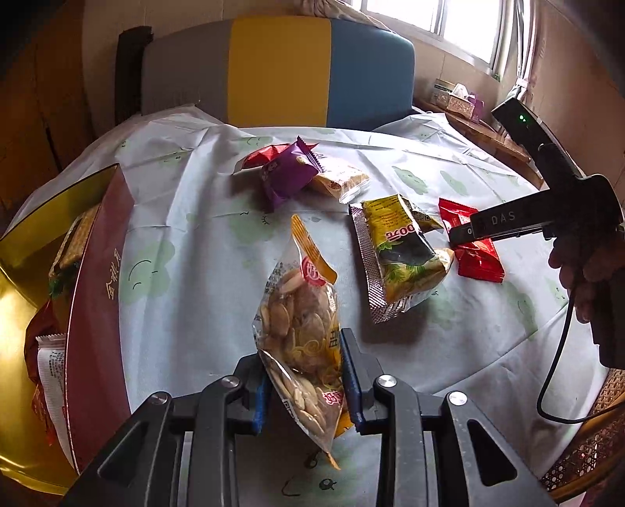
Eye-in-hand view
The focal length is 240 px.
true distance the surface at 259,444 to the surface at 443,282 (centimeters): 17.1
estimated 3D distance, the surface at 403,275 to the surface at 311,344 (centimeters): 7.3
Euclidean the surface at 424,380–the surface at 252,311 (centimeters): 11.1
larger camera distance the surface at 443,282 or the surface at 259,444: surface at 443,282
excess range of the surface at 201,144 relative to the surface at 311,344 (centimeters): 19.3
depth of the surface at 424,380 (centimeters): 11.9
